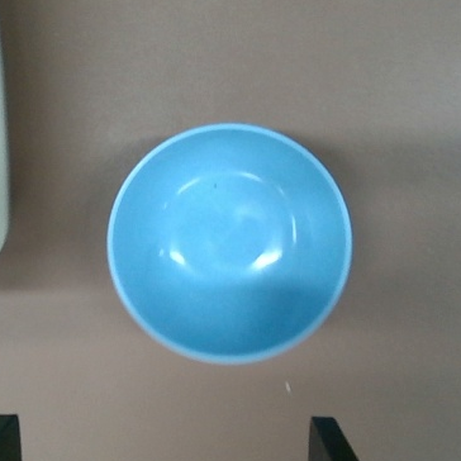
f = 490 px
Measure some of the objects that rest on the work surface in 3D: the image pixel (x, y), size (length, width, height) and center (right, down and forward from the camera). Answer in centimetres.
- blue bowl: [229, 243]; [13.3, 13.2, 5.3]; [-0.2, 0.6, 30.3] cm

